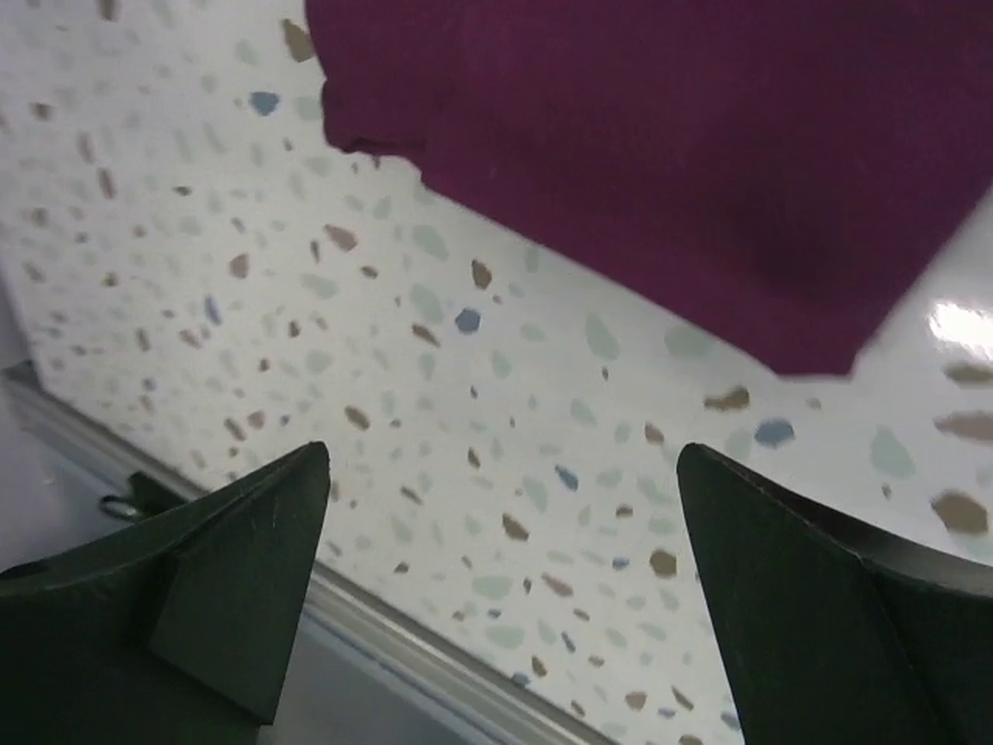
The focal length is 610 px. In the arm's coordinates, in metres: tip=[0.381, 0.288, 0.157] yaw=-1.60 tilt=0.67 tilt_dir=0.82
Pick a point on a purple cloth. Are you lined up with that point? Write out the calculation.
Purple cloth: pixel (764, 163)
Spot straight below the gripper: (666, 310)
Offset right in the picture ≈ 0.033 m
Offset up in the picture ≈ 0.061 m
Picture right, in the arm's axes = (cos(yaw), sin(yaw)) = (cos(-1.60), sin(-1.60)) = (-0.029, -1.000)
Picture up, in the arm's axes = (-sin(yaw), cos(yaw)) = (1.000, -0.029)
Move = offset right × picture right + offset up × picture up = 0.033 × (-0.029, -1.000) + 0.061 × (1.000, -0.029) = (0.060, -0.035) m
New position = tip + move = (0.381, 0.288) + (0.060, -0.035) = (0.441, 0.253) m
Length of the move = √(0.060² + (-0.035)²) = 0.069 m
Lined up (within 0.02 m)? 0.069 ≥ 0.02, so no
